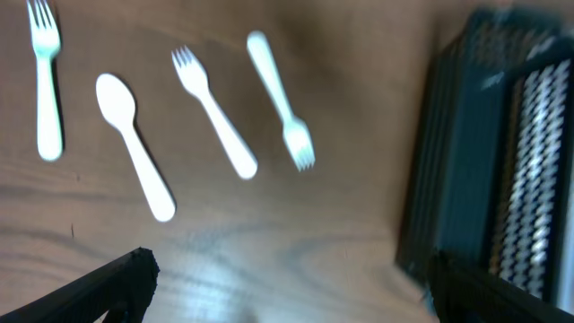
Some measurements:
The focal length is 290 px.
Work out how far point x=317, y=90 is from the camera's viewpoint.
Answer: 13.3 inches
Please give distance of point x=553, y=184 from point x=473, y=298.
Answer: 11.9 inches
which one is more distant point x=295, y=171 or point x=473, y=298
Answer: point x=295, y=171
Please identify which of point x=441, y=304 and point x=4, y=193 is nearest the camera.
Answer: point x=441, y=304
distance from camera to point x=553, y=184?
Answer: 11.2 inches
